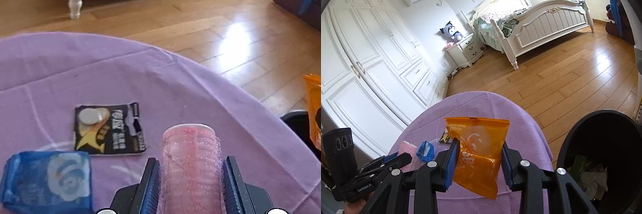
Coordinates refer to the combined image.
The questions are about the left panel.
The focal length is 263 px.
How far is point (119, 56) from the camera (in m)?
0.301
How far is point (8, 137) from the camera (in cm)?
19.3
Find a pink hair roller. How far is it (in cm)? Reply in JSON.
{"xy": [192, 203], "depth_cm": 10.1}
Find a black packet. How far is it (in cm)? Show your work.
Location: (109, 129)
Edges: (73, 131), (141, 128)
Size in the image = √((141 − 73)² + (131 − 128)²) = 68 px
Real size ≈ 6.3 cm
Depth = focal length × real size / size in the image = 263 × 6.3 / 68 = 24.4 cm
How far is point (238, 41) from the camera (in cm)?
164.0
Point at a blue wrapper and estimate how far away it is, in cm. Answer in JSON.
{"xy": [45, 186], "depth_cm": 16.2}
